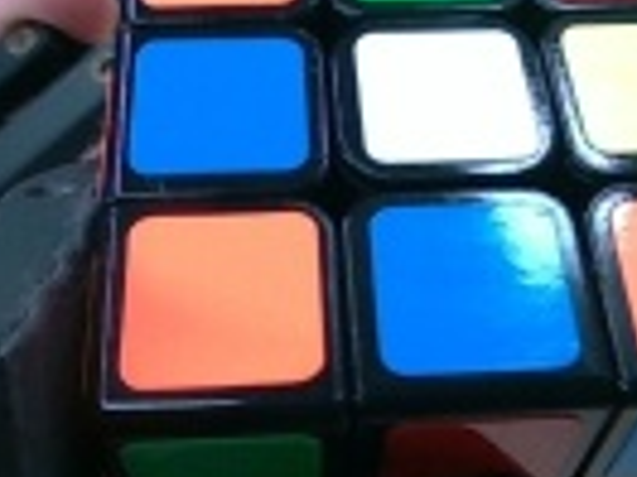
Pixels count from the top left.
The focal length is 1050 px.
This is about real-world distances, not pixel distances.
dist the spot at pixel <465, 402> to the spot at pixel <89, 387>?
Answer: 2.7 cm
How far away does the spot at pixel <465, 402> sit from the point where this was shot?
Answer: 7.4 cm
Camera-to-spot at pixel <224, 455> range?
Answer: 7.6 cm
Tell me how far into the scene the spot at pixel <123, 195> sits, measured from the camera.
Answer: 8.3 cm
